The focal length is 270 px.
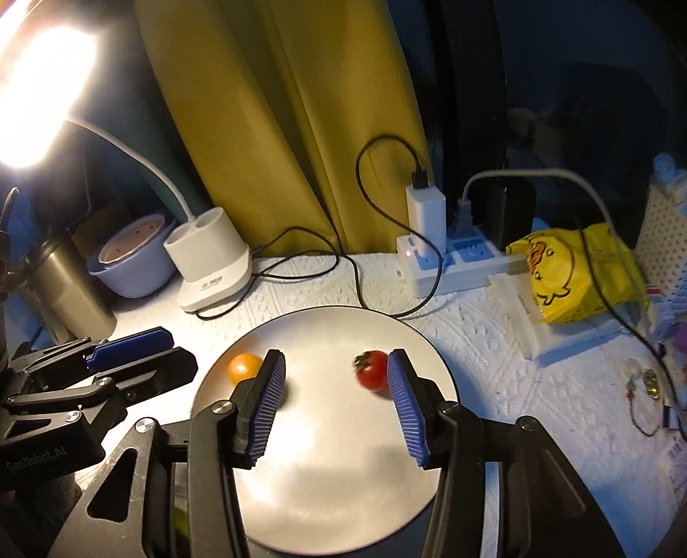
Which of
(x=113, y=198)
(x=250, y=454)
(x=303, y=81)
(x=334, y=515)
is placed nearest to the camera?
(x=250, y=454)

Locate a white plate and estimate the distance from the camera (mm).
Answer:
(336, 490), 122 mm

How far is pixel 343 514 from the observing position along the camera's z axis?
0.352 feet

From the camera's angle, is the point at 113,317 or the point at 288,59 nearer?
the point at 288,59

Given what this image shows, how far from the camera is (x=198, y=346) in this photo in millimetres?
235

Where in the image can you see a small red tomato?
[372,375]

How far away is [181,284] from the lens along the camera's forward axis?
1.041 ft

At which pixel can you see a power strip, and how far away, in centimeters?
(446, 265), 22.5 centimeters

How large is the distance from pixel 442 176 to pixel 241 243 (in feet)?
0.789

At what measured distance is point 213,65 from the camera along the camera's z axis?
16.4 cm

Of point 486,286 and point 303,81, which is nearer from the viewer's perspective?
point 303,81

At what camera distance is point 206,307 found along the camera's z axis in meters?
0.277

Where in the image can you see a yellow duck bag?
[575,274]

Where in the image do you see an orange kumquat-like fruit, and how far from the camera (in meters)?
[244, 367], 0.174 meters

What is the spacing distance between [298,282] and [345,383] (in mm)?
136

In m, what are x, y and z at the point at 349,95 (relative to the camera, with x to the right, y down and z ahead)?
(0.006, -0.149, 0.186)

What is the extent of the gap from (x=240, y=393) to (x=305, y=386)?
105 mm

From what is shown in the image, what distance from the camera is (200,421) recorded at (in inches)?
2.53

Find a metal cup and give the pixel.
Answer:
[70,287]

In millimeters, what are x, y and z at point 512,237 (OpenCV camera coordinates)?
(150, -38, 208)

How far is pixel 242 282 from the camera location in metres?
0.278

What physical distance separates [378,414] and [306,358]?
0.070 m

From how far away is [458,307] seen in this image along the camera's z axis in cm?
21.6
